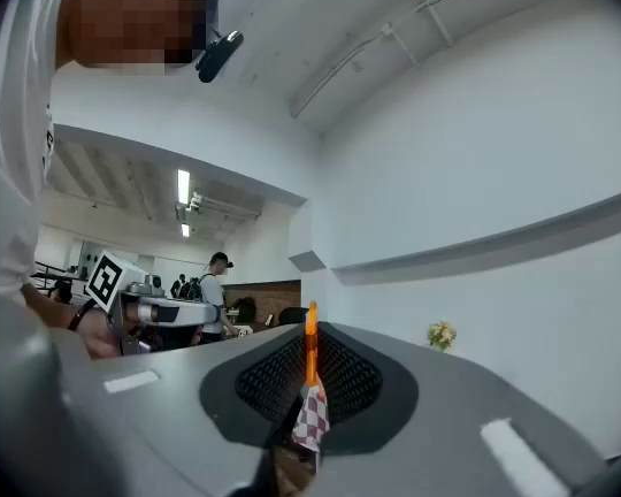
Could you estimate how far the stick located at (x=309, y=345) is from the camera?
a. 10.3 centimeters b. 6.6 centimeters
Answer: a.
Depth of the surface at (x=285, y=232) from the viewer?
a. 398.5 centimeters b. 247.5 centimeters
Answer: b.
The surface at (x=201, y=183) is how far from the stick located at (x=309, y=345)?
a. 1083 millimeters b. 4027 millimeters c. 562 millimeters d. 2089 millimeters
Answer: b.
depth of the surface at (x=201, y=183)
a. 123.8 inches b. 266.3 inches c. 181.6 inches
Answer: a.
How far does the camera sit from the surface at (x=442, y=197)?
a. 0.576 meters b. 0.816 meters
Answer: b.
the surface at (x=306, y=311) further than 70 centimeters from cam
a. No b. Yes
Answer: b.
